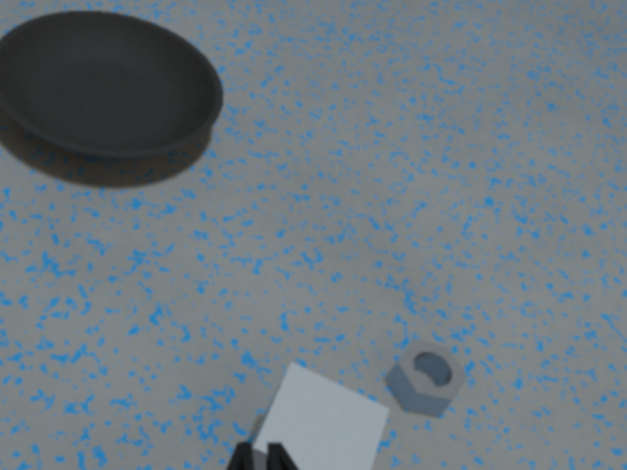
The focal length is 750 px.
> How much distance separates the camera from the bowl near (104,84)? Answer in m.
about 0.283 metres
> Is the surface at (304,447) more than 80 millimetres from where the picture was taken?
yes
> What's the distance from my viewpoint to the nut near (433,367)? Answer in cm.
about 23.7 centimetres
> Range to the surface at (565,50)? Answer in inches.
about 16.4 inches
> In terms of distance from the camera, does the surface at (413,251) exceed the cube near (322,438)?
yes
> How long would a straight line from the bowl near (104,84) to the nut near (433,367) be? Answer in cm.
about 16.1 centimetres
